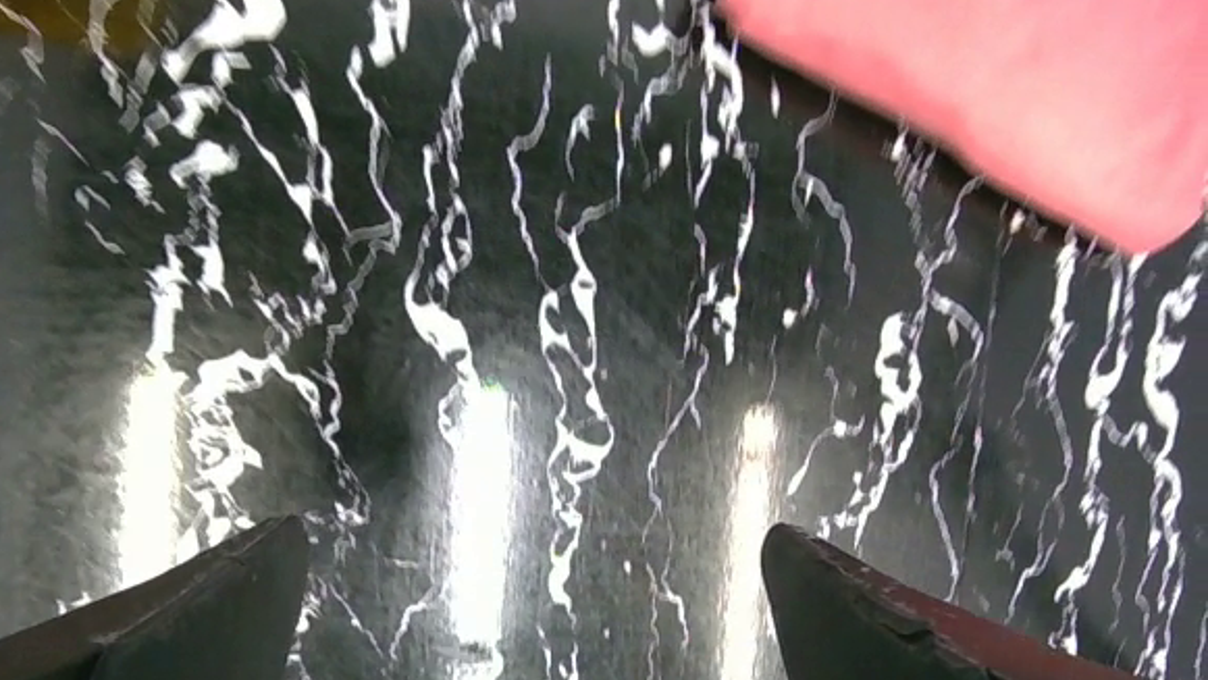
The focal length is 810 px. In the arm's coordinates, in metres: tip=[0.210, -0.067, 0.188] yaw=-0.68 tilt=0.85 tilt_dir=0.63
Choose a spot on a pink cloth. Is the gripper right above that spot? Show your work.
Pink cloth: pixel (1048, 55)
Going straight down, the gripper lands at: (412, 468)
Offset right in the picture: about 0.272 m
Offset up in the picture: about 0.182 m
Picture right, in the arm's axes = (cos(yaw), sin(yaw)) = (cos(-0.68), sin(-0.68)) = (0.778, -0.629)
Picture up, in the arm's axes = (-sin(yaw), cos(yaw)) = (0.629, 0.778)
Move = offset right * picture right + offset up * picture up = 0.272 * (0.778, -0.629) + 0.182 * (0.629, 0.778) = (0.326, -0.029) m
New position = tip + move = (0.210, -0.067) + (0.326, -0.029) = (0.536, -0.096) m
Length of the move = sqrt(0.326^2 + (-0.029)^2) = 0.327 m
Lined up (within 0.02 m)? 0.327 >= 0.02, so no
